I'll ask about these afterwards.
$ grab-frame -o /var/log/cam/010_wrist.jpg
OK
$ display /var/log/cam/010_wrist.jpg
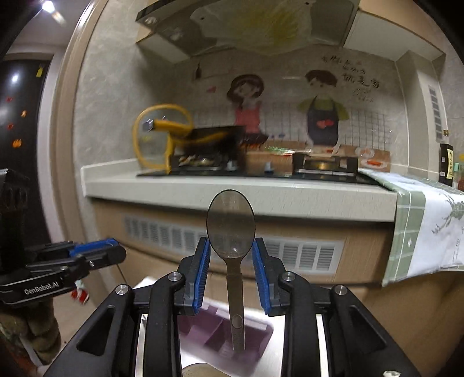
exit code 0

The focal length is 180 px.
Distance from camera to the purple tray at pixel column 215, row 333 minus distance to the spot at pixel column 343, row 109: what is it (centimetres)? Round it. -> Around -42 cm.
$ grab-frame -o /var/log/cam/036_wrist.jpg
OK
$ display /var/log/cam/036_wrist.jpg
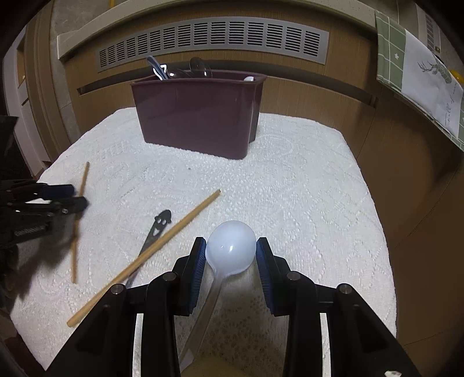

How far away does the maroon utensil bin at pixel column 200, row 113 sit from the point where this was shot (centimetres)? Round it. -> Around 20 cm.
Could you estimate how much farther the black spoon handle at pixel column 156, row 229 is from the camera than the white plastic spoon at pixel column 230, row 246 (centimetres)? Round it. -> Around 4 cm.
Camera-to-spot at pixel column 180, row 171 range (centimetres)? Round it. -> Around 21 cm.
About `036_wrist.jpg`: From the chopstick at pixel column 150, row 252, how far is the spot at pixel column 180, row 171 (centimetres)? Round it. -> Around 11 cm.
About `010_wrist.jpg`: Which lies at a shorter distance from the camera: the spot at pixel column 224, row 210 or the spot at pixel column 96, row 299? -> The spot at pixel column 224, row 210.
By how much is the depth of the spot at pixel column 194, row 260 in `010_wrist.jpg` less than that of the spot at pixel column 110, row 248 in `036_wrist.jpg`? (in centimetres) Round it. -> 4 cm.
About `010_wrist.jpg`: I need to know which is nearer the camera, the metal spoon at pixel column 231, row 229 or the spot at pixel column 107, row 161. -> The metal spoon at pixel column 231, row 229.
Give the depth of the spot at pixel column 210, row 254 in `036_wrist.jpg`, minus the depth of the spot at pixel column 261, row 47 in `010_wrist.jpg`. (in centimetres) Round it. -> -51 cm.
